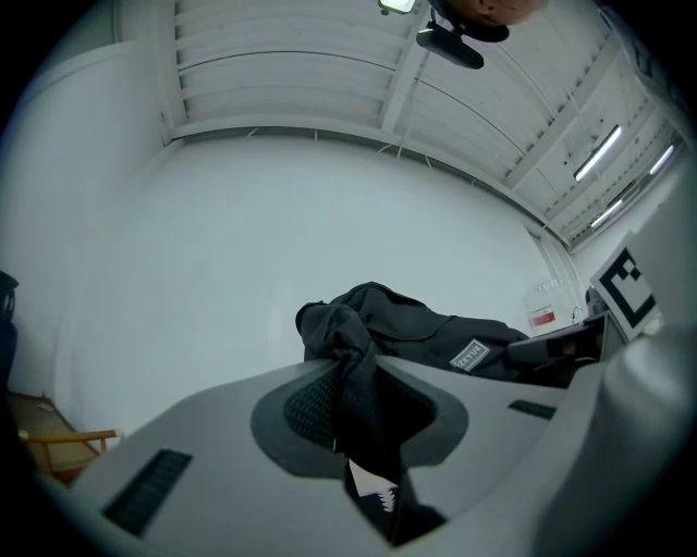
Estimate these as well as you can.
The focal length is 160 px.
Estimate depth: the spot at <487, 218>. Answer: About 1.130 m.
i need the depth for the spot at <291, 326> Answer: Around 0.470 m.
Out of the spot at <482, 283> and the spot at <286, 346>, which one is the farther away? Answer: The spot at <482, 283> is more distant.
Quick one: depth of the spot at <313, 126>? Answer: 0.979 m.
